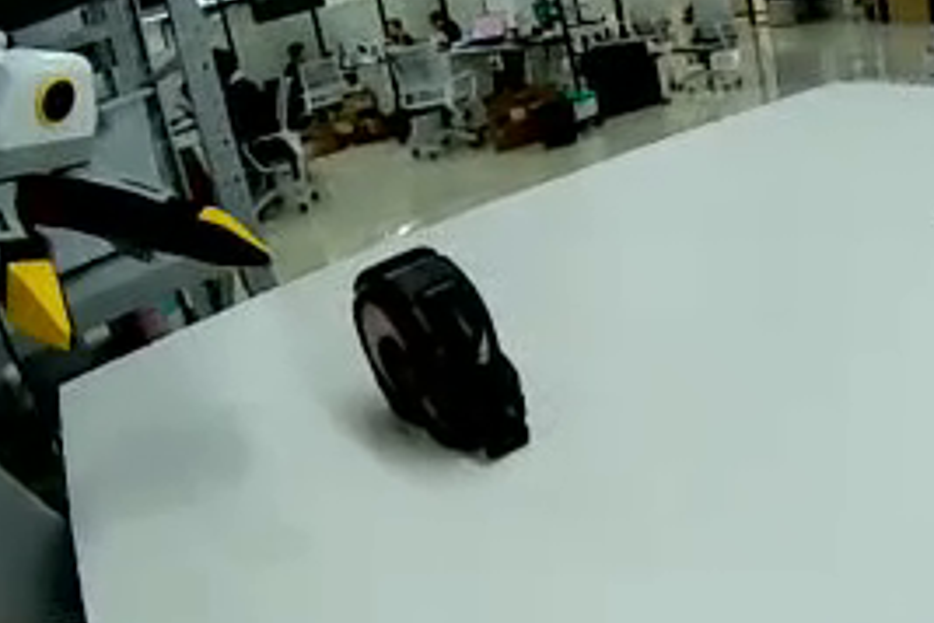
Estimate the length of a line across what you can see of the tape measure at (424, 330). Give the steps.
Real span: about 10.5 cm
Edges: (389, 259), (487, 456)
Span in the image = sqrt((487 - 389)^2 + (456 - 259)^2) = 220 px
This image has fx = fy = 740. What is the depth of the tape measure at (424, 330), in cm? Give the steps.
Depth = focal length * real span / span in the image = 740 * 10.5 / 220 = 35.3 cm
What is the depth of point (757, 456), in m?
0.29
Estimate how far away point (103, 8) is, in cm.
139.0
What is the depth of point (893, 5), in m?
4.85
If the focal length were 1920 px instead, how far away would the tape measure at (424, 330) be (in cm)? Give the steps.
Depth = focal length * real span / span in the image = 1920 * 10.5 / 220 = 91.6 cm
